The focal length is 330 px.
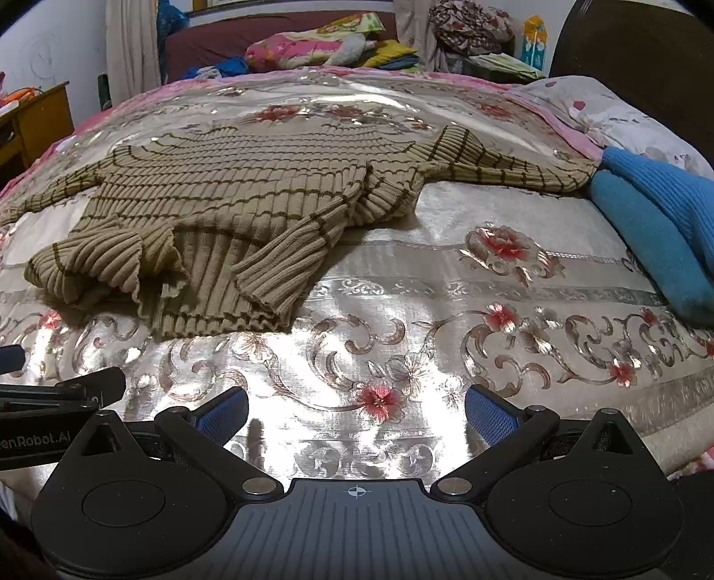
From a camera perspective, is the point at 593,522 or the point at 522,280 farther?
the point at 522,280

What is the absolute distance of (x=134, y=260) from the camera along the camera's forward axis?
17.5cm

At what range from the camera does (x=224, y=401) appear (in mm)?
110

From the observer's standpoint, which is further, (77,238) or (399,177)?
(399,177)

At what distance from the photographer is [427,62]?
1633 mm

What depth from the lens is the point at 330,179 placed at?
0.271 m

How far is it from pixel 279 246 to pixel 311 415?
11.2 centimetres

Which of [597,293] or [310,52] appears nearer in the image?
[597,293]

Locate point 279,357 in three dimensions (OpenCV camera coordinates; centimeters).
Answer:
(-4.5, 2.8, 18.6)

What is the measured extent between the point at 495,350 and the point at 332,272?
0.123 meters

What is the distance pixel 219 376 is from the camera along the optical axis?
0.175 meters

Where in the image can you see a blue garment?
[661, 232]

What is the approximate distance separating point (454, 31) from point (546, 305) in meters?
2.018

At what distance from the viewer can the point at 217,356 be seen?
18.3cm

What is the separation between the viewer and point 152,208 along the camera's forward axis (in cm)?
28.2

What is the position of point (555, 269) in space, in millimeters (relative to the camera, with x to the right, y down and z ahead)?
(177, -35, 260)

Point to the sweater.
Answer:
[232, 210]

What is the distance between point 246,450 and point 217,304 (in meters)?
0.096

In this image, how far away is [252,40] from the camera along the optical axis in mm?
1549
